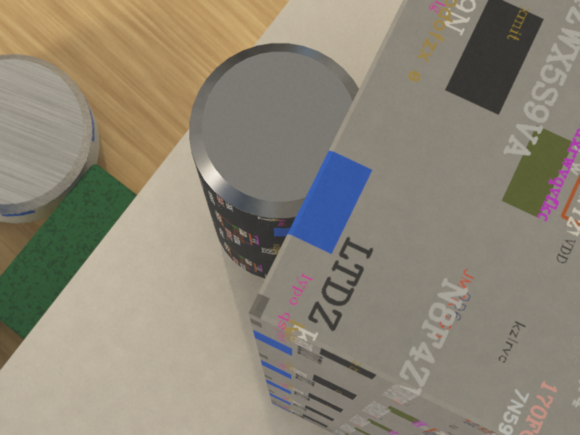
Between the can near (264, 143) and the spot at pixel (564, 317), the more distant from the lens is the can near (264, 143).
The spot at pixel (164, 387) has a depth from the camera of forty-nine centimetres.
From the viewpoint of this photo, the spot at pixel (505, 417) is twenty centimetres away.
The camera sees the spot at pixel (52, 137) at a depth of sixty-six centimetres.
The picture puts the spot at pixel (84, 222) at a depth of sixty-five centimetres.
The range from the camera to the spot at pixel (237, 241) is forty-three centimetres.
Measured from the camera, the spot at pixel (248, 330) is forty-nine centimetres away.
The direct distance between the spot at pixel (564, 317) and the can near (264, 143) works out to eighteen centimetres.
